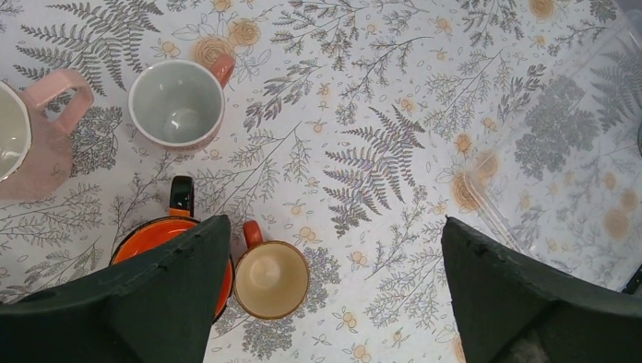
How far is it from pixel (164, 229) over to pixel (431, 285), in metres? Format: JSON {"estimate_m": 0.278}
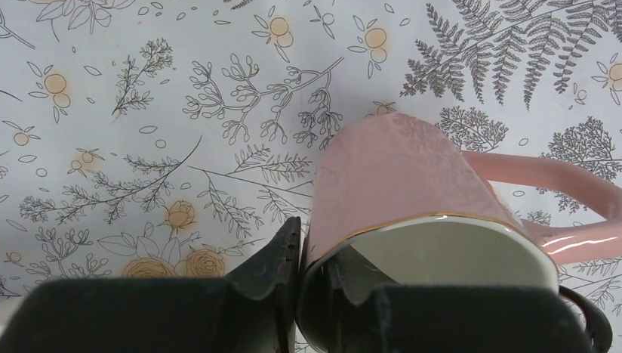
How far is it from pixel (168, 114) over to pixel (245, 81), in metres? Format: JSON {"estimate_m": 0.052}
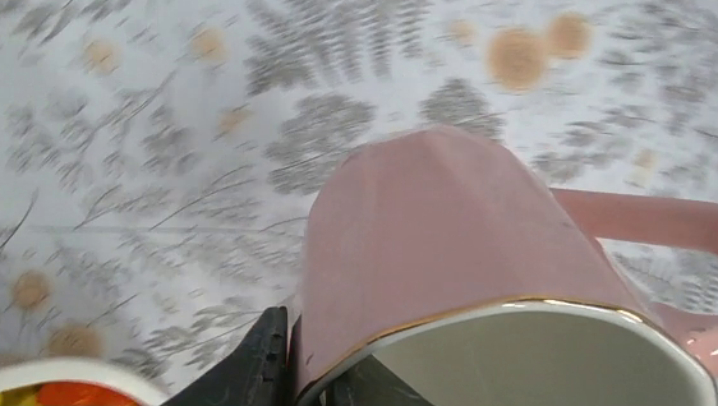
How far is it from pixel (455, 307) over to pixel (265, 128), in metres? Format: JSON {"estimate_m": 0.245}
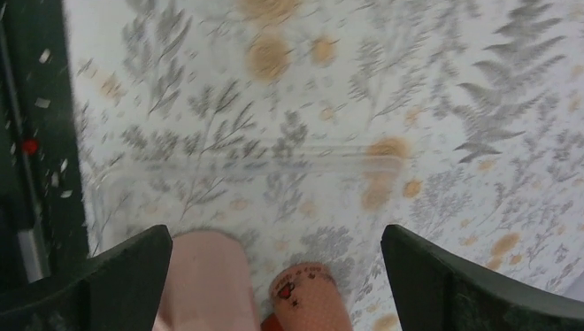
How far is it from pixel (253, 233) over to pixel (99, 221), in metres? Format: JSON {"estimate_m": 0.124}
